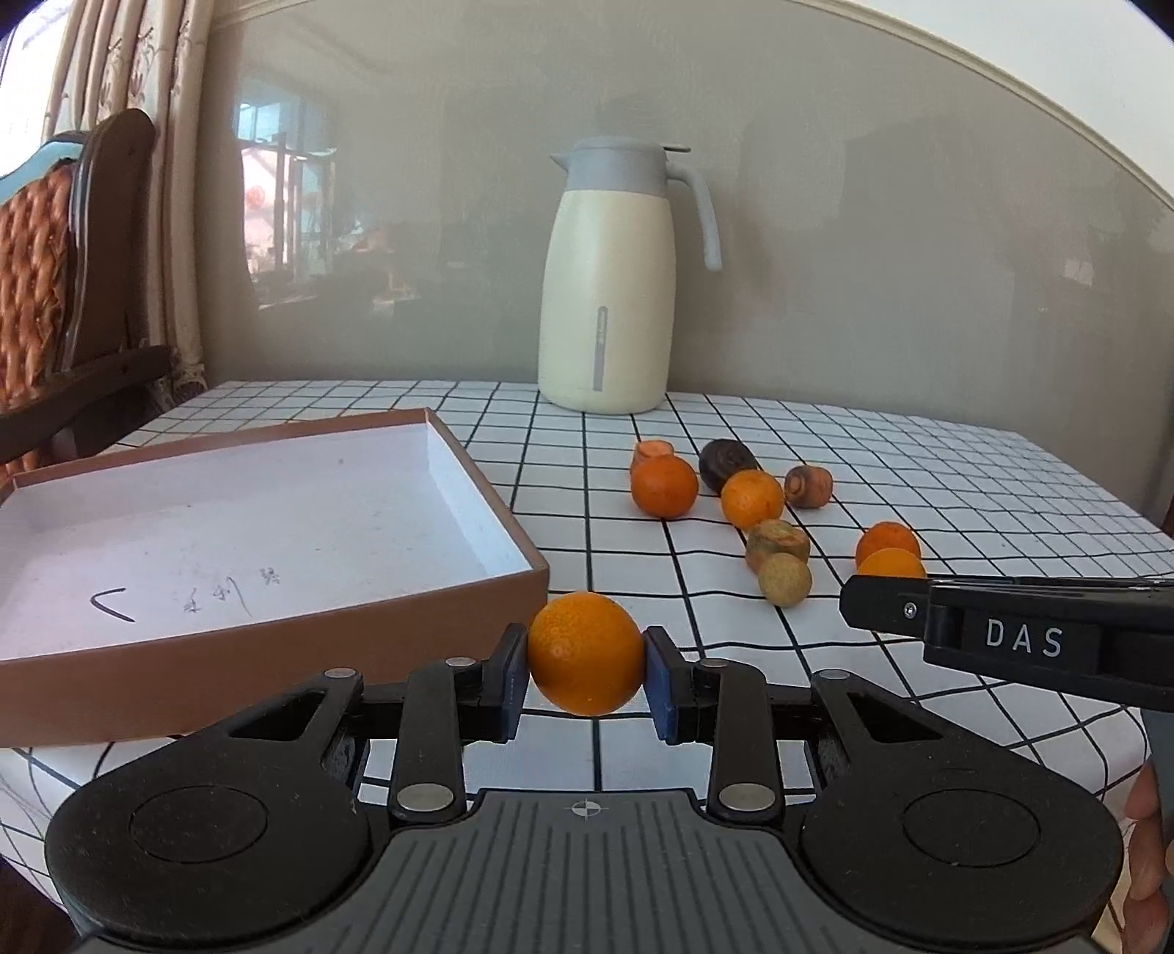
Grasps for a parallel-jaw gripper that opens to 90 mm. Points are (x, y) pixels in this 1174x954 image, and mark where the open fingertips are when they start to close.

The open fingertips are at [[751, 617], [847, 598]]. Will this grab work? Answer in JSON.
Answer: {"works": false, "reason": "slips"}

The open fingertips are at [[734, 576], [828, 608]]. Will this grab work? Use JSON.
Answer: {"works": true}

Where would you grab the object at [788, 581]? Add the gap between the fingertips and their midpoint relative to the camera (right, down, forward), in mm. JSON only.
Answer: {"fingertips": [[743, 584], [821, 595]], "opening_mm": 41, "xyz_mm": [97, 41, 258]}

